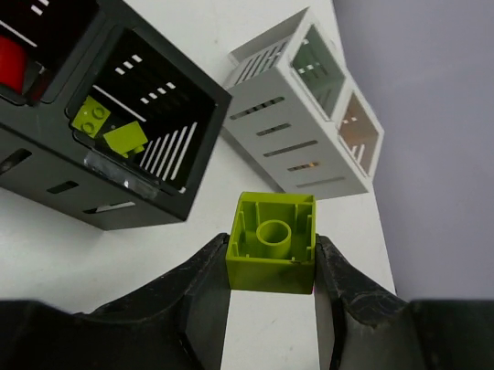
Operator: If the white container at pixel column 299, row 114 were slid to the lime-green lego at pixel column 271, row 249, which way would it move in the image, down or up?
Robot: Down
Operator: with the lime-green lego at pixel column 271, row 249 as reference, is the yellow-green lego at pixel column 126, row 139 up or down in the image
Robot: Up
Operator: If the yellow-green lego at pixel column 126, row 139 stays put, which way does the white container at pixel column 299, row 114 go to reach it, right or left?
Robot: Left
Operator: When the yellow-green lego at pixel column 126, row 139 is moved to the lime-green lego at pixel column 271, row 249, does it go right or left in the photo?
Robot: Right
